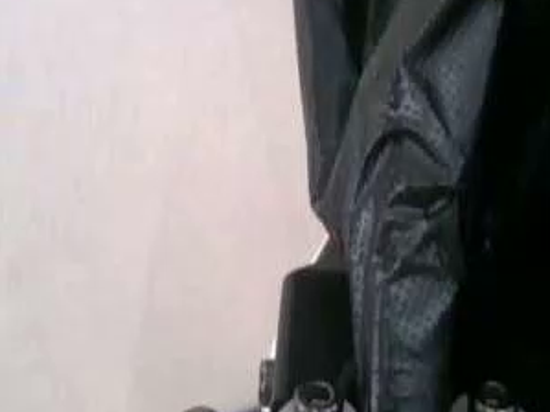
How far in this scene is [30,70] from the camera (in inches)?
17.61

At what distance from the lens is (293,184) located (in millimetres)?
501

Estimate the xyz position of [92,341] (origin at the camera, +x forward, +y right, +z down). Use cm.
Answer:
(54.6, -16.3, 9.3)

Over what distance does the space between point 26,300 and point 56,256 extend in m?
0.045

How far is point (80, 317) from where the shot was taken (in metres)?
0.534

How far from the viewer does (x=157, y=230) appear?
508 millimetres

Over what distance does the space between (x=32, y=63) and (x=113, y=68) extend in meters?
0.056

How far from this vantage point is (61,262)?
51.1 cm

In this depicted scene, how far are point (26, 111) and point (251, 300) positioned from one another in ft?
0.718

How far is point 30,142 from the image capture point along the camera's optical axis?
0.469 metres

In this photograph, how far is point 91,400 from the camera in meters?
0.573

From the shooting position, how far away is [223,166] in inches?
19.28

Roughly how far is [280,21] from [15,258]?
264 mm

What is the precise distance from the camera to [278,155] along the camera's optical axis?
488 mm

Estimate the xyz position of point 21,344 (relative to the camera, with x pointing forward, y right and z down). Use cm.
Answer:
(54.0, -22.5, 9.4)

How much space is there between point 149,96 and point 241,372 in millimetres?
226

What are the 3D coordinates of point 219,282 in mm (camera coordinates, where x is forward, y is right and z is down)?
(533, -48, 52)

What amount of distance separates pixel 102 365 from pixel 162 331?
0.206ft
